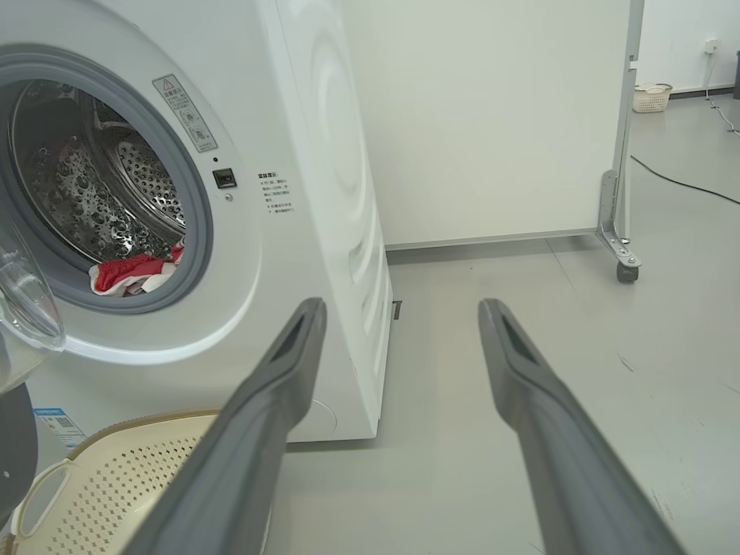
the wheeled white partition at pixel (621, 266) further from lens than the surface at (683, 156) No
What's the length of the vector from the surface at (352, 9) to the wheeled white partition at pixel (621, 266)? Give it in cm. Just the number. 86.1
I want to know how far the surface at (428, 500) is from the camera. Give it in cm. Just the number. 56.6
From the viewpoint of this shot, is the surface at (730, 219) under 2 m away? Yes
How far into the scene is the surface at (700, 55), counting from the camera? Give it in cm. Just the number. 252.0
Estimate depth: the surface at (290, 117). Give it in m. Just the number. 0.408
